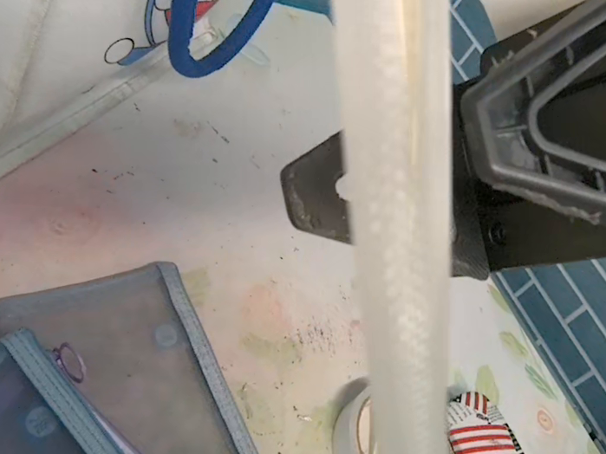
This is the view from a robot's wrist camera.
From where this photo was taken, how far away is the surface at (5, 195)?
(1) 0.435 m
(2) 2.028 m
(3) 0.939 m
(1) 0.435 m

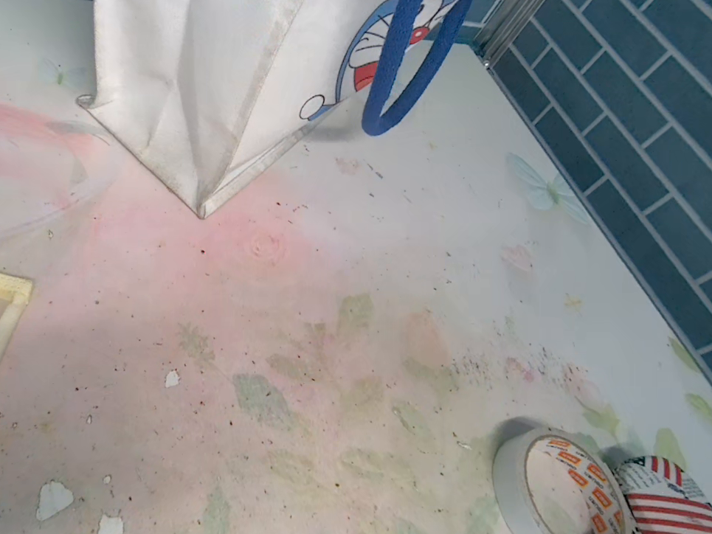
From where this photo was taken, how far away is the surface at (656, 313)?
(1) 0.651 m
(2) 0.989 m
(1) 0.651 m

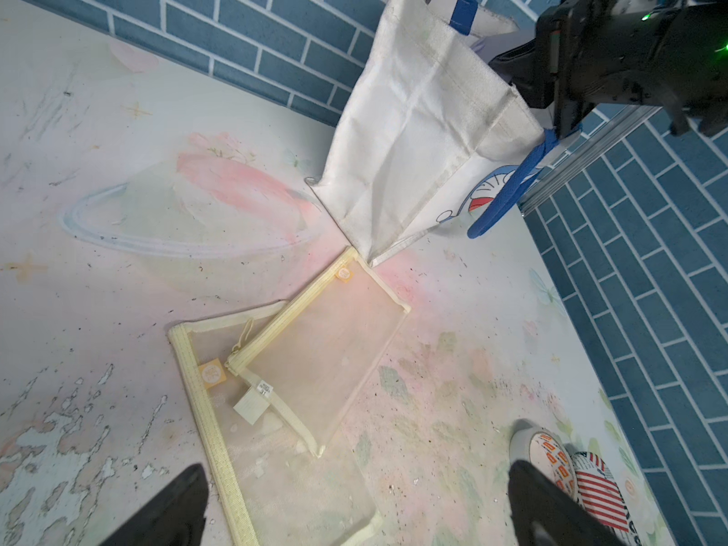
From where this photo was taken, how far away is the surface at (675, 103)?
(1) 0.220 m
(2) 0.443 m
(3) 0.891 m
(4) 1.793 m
(1) 0.220 m

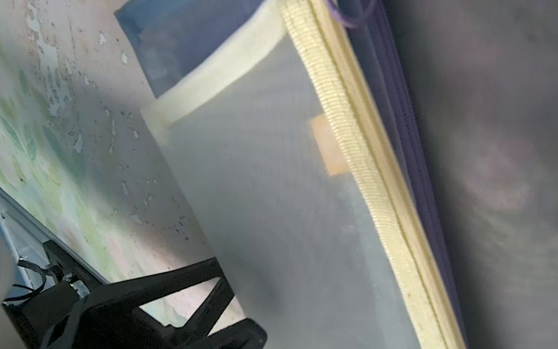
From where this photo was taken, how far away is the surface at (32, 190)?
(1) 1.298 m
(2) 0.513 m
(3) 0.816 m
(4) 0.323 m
(2) 0.513 m

